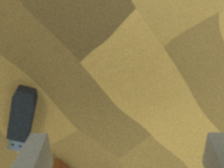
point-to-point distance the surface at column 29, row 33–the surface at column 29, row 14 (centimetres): 1.1
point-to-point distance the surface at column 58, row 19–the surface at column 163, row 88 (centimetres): 7.9
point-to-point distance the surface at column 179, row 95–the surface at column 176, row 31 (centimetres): 4.5
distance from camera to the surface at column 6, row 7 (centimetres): 15.4
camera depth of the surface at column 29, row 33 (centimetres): 16.1
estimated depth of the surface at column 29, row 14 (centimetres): 15.5
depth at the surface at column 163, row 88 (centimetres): 17.9
